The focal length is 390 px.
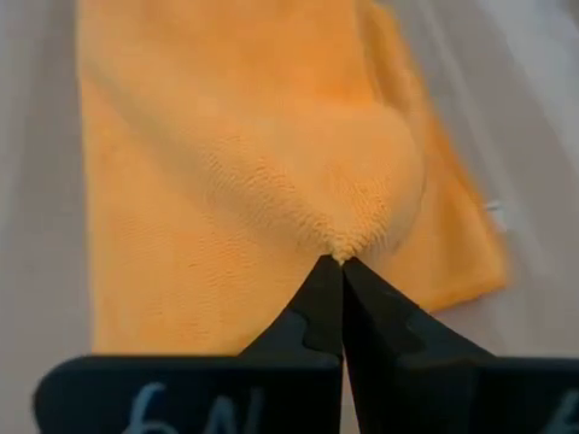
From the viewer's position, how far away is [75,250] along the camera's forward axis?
19.5 cm

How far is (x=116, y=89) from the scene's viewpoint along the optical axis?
0.211 m

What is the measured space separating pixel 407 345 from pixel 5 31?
31.5 cm

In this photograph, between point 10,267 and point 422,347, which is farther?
point 10,267

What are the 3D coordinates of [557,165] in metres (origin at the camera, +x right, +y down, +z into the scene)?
(0.176, -0.034, 0.255)

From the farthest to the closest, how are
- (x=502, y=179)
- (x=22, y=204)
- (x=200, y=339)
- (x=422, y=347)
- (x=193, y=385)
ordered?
1. (x=502, y=179)
2. (x=22, y=204)
3. (x=200, y=339)
4. (x=422, y=347)
5. (x=193, y=385)

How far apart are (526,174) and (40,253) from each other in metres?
0.283

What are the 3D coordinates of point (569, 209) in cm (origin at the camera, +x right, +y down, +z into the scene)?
(17.3, -0.5, 24.0)

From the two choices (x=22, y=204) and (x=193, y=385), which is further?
(x=22, y=204)

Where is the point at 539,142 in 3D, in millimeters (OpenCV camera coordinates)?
(168, -50, 262)

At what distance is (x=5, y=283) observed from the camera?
0.603 ft

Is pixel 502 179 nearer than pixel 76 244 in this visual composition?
No

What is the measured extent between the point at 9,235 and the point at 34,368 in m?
0.068

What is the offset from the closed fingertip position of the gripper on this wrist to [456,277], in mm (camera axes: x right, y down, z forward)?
(77, 13, 97)

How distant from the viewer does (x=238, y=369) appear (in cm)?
3.5

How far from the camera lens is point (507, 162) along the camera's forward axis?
251 mm

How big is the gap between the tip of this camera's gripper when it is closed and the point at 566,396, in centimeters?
7.5

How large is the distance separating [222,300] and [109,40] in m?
0.162

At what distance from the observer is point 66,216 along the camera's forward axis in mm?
202

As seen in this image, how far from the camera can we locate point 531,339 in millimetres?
199

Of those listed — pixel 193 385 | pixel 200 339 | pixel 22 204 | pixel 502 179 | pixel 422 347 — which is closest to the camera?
pixel 193 385

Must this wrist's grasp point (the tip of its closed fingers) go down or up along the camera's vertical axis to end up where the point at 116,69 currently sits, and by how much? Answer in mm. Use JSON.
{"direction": "up", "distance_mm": 99}

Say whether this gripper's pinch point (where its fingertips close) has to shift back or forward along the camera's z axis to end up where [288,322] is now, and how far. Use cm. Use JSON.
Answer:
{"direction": "back", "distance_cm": 3.9}

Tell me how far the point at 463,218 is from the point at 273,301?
0.124 metres

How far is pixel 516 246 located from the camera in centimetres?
22.3

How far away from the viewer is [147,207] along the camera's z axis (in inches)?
7.58
